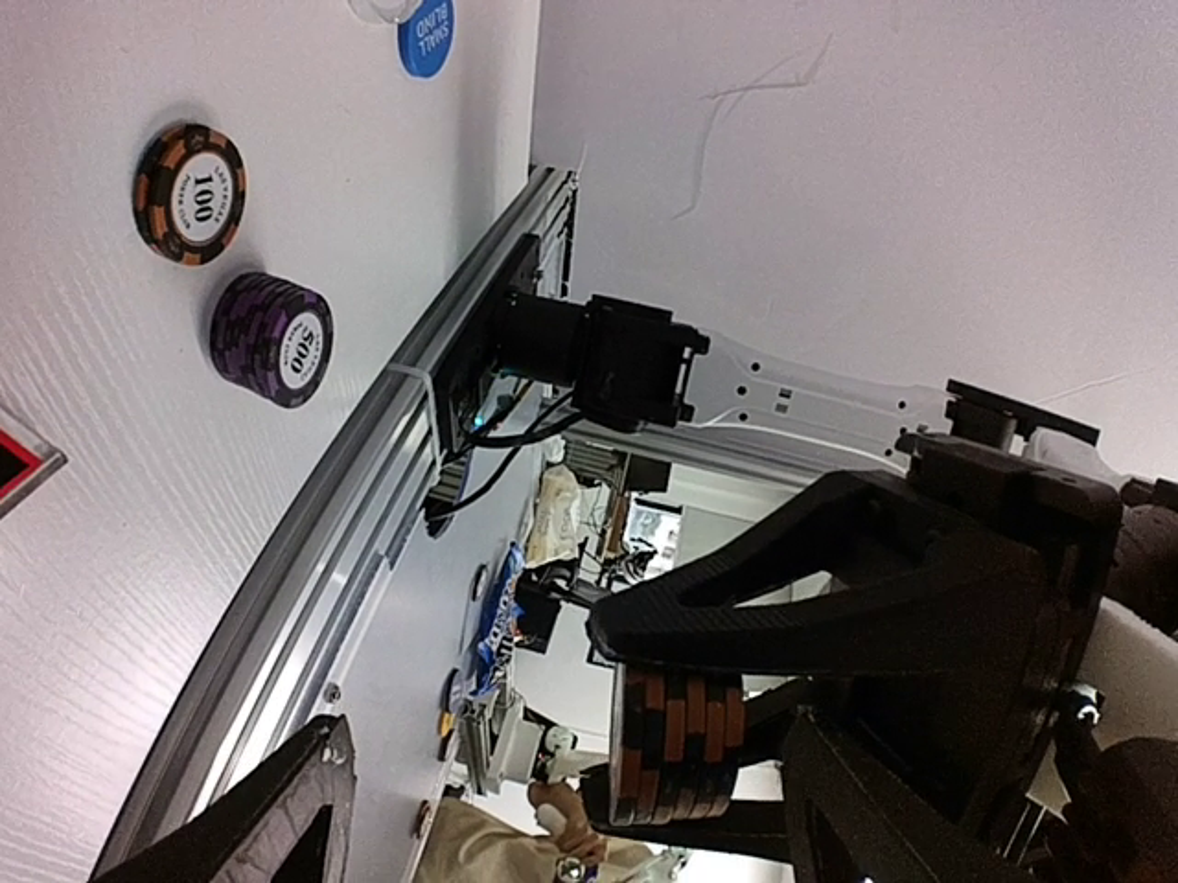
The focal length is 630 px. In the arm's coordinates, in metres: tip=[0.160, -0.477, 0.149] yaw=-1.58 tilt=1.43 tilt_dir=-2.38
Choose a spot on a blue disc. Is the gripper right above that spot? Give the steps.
Blue disc: pixel (427, 35)
Spot straight below the gripper: (569, 755)
Offset right in the image ≈ 0.258 m, ignoring height (the point only appears left of the landing spot because of the viewpoint)
Offset up in the image ≈ -0.068 m, ignoring height (the point only appears above the landing spot because of the viewpoint)
Image right, in the arm's axes = (cos(yaw), sin(yaw)) = (cos(-1.58), sin(-1.58)) = (-0.009, -1.000)
Image up, in the arm's axes = (-sin(yaw), cos(yaw)) = (1.000, -0.009)
Move = offset right * image right + offset up * image up = 0.258 * (-0.009, -1.000) + (-0.068) * (1.000, -0.009) = (-0.070, -0.257) m
New position = tip + move = (0.160, -0.477) + (-0.070, -0.257) = (0.090, -0.734) m
Length of the move = sqrt((-0.070)^2 + (-0.257)^2) = 0.266 m
Lined up (within 0.02 m)? 0.266 >= 0.02, so no
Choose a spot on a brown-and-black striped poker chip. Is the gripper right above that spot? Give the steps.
Brown-and-black striped poker chip: pixel (166, 194)
Spot straight below the gripper: (569, 755)
Offset right in the image ≈ 0.099 m, ignoring height (the point only appears left of the landing spot because of the viewpoint)
Offset up in the image ≈ -0.001 m
Image right, in the arm's axes = (cos(yaw), sin(yaw)) = (cos(-1.58), sin(-1.58)) = (-0.009, -1.000)
Image up, in the arm's axes = (-sin(yaw), cos(yaw)) = (1.000, -0.009)
Move = offset right * image right + offset up * image up = 0.099 * (-0.009, -1.000) + (-0.001) * (1.000, -0.009) = (-0.002, -0.099) m
New position = tip + move = (0.160, -0.477) + (-0.002, -0.099) = (0.158, -0.576) m
Length of the move = sqrt((-0.002)^2 + (-0.099)^2) = 0.099 m
Lined up (within 0.02 m)? 0.099 >= 0.02, so no
